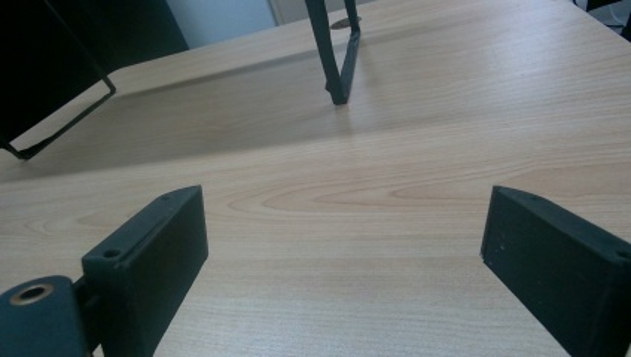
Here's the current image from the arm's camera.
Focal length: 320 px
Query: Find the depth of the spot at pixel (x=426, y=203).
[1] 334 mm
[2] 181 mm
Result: 2
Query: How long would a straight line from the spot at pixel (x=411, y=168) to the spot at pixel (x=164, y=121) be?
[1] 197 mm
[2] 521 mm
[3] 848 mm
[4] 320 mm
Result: 4
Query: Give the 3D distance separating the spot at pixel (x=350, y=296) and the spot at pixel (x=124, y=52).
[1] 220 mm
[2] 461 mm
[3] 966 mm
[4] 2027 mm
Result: 4
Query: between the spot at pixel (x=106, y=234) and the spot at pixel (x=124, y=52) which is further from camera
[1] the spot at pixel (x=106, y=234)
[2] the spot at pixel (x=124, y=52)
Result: 2
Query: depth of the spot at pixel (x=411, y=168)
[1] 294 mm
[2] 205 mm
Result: 2
